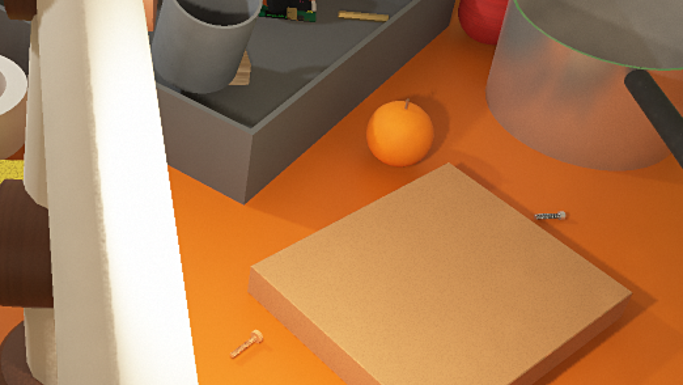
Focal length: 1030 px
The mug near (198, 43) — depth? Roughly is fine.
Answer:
About 893 mm.
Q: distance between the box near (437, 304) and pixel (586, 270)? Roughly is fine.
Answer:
About 136 mm.
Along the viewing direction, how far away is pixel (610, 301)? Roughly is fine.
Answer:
About 806 mm.
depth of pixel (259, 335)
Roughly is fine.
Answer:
About 748 mm.
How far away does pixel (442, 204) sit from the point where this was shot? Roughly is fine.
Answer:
About 864 mm.
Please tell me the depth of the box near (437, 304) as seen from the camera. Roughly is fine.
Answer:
About 773 mm.
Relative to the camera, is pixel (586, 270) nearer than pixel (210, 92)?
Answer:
Yes.
